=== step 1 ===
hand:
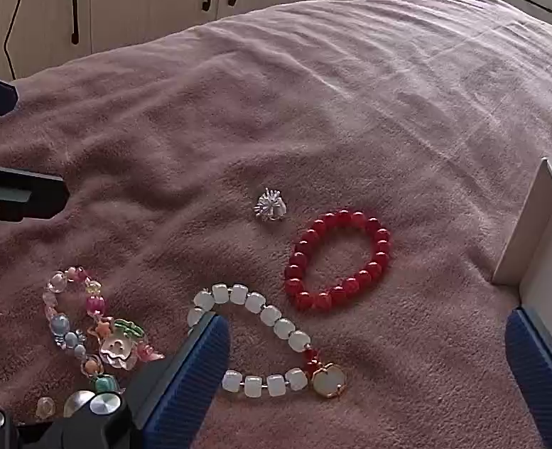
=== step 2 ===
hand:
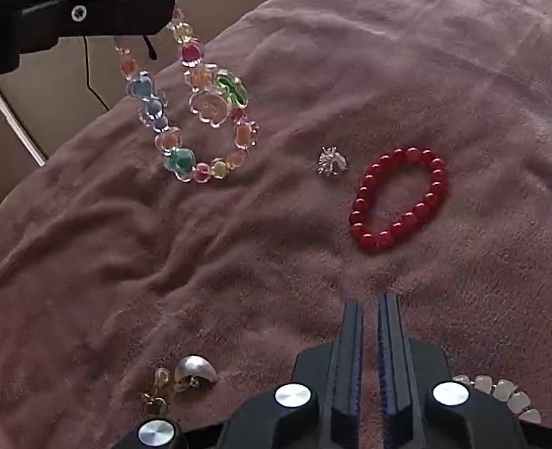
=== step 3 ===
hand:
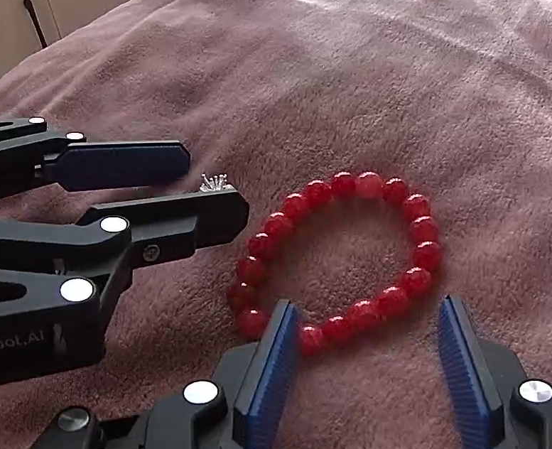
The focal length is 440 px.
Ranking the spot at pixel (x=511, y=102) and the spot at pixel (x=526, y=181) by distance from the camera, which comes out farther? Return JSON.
{"answer": "spot at pixel (x=511, y=102)"}

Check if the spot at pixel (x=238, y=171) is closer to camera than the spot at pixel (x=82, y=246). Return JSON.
{"answer": false}

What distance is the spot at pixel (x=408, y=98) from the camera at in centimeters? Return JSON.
{"answer_cm": 17.5}

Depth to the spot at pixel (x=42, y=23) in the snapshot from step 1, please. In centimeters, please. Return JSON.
{"answer_cm": 69.7}

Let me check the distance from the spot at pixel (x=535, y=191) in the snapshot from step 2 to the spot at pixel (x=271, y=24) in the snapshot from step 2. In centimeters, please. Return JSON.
{"answer_cm": 33.3}

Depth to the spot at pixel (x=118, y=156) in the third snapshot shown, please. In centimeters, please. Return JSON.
{"answer_cm": 16.0}

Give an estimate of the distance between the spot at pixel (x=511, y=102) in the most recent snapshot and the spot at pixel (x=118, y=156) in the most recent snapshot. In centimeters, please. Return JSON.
{"answer_cm": 16.5}

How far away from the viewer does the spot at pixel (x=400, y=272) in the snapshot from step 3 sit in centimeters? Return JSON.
{"answer_cm": 13.2}

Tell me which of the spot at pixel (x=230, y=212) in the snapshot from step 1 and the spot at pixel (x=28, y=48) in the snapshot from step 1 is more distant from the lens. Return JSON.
{"answer": "spot at pixel (x=28, y=48) in the snapshot from step 1"}

